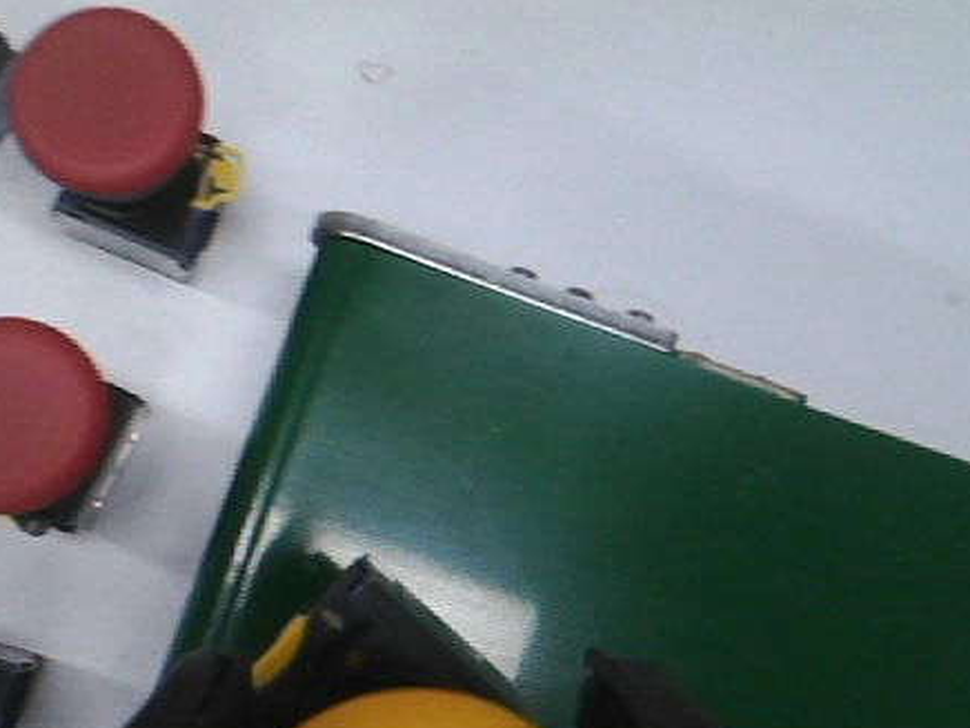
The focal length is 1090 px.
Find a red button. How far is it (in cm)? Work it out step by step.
Location: (107, 90)
Edge pixels: (10, 103), (203, 103)
Span in pixels = 203 - 10 = 193 px
Real span ~ 3.7 cm
Distance = focal length * real span / span in pixels = 1090 * 3.7 / 193 = 20.9 cm
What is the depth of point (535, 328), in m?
0.23
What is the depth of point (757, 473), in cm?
23.6
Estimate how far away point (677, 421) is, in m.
0.23
